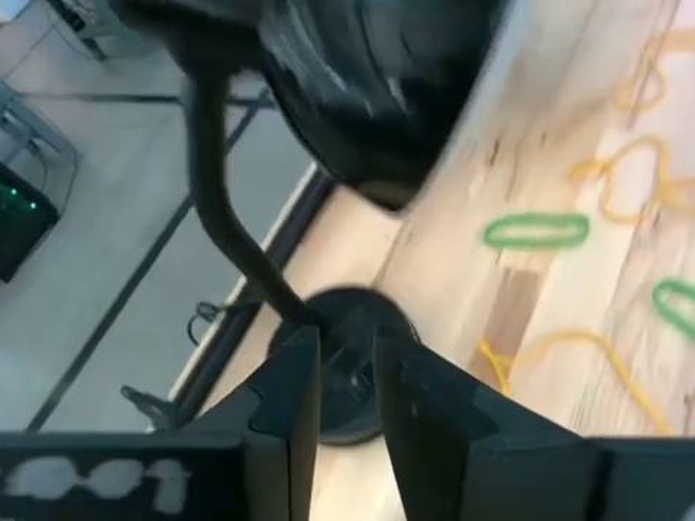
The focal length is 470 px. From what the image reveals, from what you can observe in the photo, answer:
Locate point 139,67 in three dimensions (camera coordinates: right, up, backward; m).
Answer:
(-1.381, 1.285, -3.002)

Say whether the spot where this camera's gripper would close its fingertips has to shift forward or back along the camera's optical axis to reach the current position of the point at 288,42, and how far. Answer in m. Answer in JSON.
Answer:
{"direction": "forward", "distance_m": 0.060}

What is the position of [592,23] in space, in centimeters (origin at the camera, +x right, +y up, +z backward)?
(24.4, 23.7, -49.1)

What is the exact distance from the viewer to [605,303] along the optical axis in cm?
33.9

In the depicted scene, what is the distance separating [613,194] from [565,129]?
8.3 centimetres

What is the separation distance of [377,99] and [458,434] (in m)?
0.126

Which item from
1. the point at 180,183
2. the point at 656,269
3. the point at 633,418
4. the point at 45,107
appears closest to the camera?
the point at 633,418

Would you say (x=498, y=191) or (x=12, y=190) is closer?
(x=498, y=191)

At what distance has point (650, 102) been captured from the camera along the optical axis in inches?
16.34

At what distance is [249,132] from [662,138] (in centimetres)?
197.5

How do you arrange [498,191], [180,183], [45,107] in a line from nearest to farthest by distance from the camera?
[498,191] → [180,183] → [45,107]

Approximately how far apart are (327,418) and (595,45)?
1.417 feet

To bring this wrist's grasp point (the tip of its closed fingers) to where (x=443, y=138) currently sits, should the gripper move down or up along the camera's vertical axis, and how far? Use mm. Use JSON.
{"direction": "up", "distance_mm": 59}

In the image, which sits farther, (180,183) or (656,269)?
(180,183)

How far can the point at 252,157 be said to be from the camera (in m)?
2.052

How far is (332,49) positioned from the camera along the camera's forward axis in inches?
6.56

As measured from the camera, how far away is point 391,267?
0.419m

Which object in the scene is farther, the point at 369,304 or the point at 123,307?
the point at 123,307

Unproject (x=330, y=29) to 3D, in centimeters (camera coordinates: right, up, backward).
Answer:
(-0.6, 8.2, -16.7)

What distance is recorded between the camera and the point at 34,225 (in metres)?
2.244

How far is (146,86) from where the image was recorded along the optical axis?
280.9cm

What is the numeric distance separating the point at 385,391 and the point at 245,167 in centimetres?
204.0

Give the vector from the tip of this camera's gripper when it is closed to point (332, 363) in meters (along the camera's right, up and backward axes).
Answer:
(-0.013, -0.057, -0.240)

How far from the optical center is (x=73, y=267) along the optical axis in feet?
6.785

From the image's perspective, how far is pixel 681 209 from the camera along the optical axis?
1.168 feet

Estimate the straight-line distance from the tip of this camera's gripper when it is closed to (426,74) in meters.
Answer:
0.093

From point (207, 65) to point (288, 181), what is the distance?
1.696m
